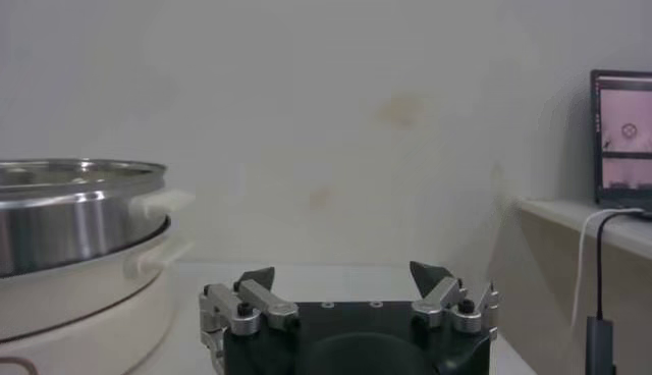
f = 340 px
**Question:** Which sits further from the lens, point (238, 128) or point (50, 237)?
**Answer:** Point (238, 128)

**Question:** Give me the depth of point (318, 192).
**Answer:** 66.6 cm

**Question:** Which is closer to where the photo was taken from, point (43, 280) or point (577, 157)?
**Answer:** Point (43, 280)

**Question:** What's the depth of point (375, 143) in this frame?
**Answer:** 65.0 cm

